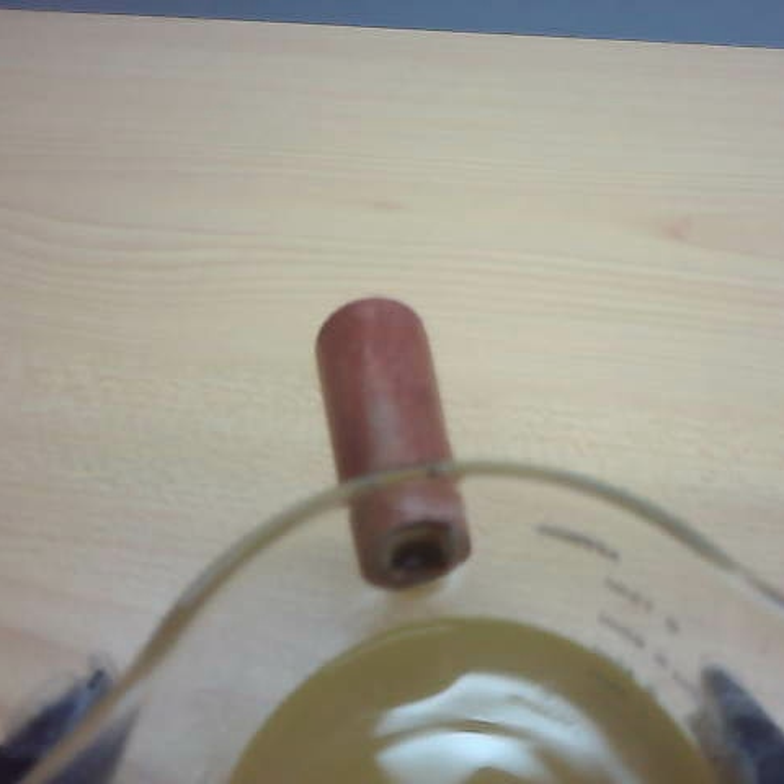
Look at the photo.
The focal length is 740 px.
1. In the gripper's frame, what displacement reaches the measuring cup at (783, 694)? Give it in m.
The gripper should go 0.06 m right, 0.02 m down and 0.01 m forward.
